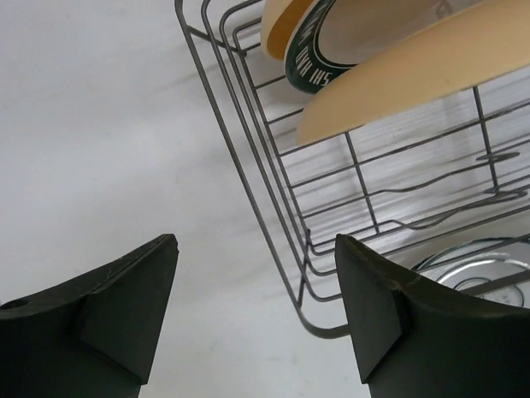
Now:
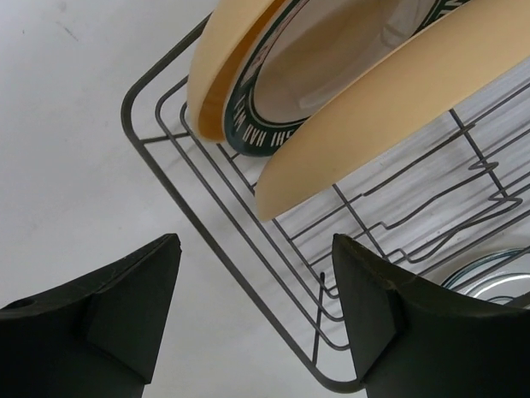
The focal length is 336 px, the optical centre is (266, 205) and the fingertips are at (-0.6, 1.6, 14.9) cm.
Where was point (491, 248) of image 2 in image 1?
[477, 234]
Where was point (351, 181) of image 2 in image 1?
[362, 147]
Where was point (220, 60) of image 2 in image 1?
out of view
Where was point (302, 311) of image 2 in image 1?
[277, 265]
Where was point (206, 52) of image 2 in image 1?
out of view
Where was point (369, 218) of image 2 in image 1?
[369, 186]
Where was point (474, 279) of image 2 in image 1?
[454, 259]
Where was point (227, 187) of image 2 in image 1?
[239, 120]
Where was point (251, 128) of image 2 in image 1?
[307, 59]
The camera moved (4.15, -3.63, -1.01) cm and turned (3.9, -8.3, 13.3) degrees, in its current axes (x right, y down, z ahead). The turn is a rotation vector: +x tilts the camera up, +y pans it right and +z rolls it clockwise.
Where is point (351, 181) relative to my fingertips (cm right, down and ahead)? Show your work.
In image 1: (362, 147)
Lens distortion: small
Without the rotation = (362, 147) rotated by (-3.9, 8.3, -13.3) degrees = (401, 141)
Parallax in x = 401 - 351 = 50 px
Pixels from centre = 401 - 266 = 135 px
Depth = (focal length * move right - pixels from centre * move ahead) / parallax = (336 * 4.15 - 135 * (-1.01)) / 50 = (1394.4 - (-136.35)) / 50 = 1530.75 / 50 = 30.6 cm
Right of the camera = (x - centre x) * depth / focal length = (351 - 266) * 30.6 / 336 = 7.7 cm
Down from the camera = (y - centre y) * depth / focal length = (181 - 205) * 30.6 / 336 = -2.2 cm
From the fingertips = (right, down, depth) - fingertips = (7.7, -2.2, 30.6) - (-0.6, 1.6, 14.9) = (8.3, -3.8, 15.7) cm
Would the fingertips close on that exact spot? no
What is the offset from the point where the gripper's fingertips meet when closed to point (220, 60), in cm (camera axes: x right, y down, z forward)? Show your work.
In image 1: out of view, so can't triangulate
Estimated depth: about 13.3 cm
Right of the camera = (x - centre x) * depth / focal length = (220 - 266) * 13.3 / 336 = -1.8 cm
Down from the camera = (y - centre y) * depth / focal length = (60 - 205) * 13.3 / 336 = -5.7 cm
From the fingertips = (right, down, depth) - fingertips = (-1.8, -5.7, 13.3) - (-0.6, 1.6, 14.9) = (-1.2, -7.3, -1.6) cm
Would the fingertips close on that exact spot? no
